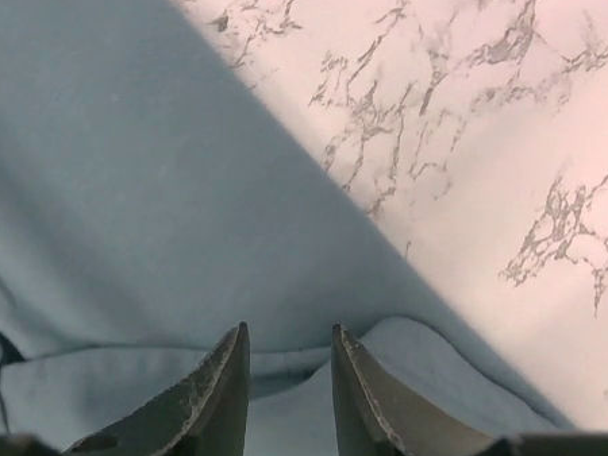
The blue-grey cloth near (89, 204) sits 182 mm from the camera.
Horizontally, the blue-grey cloth near (89, 204) is offset from the gripper to the left.
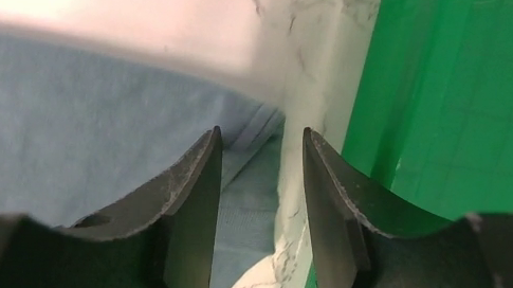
The green tray near (478, 113) sits 195 mm from the camera.
Horizontally, the green tray near (478, 113) is offset from the gripper to the right.
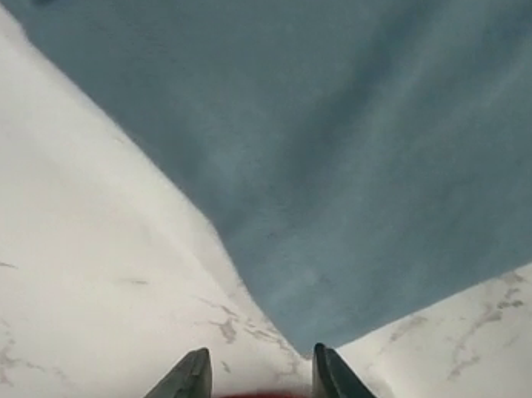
The blue cloth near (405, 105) sits 163 mm from the camera.
Horizontally, the blue cloth is offset from the gripper to the right.
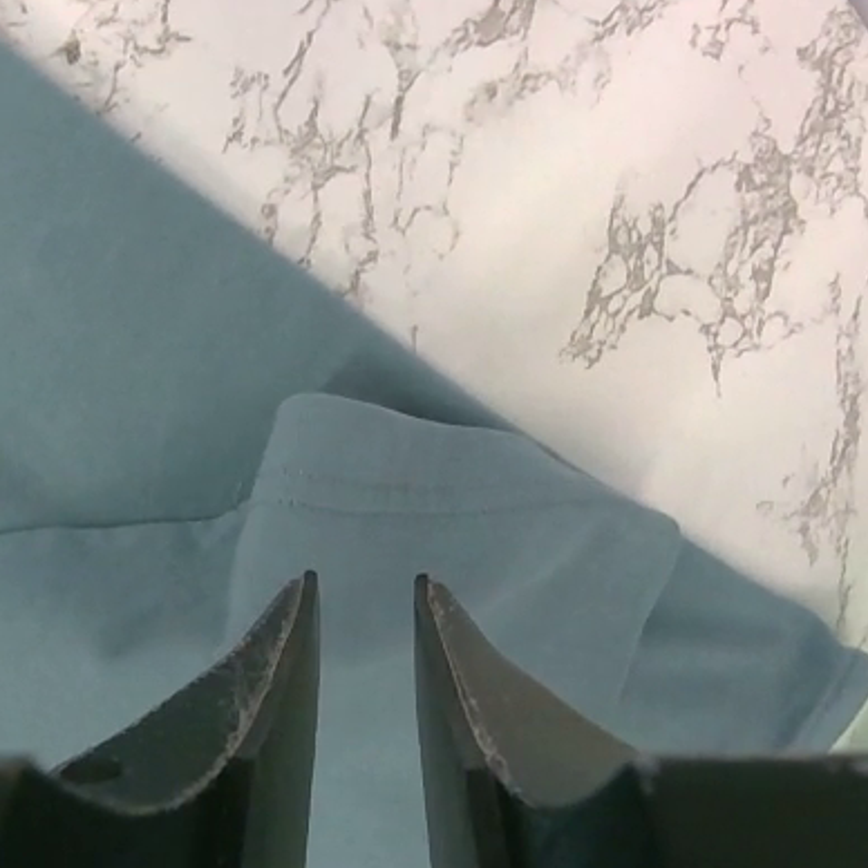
The blue-grey cloth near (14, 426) sits 214 mm from the camera.
Horizontally, the blue-grey cloth is offset from the gripper to the left.
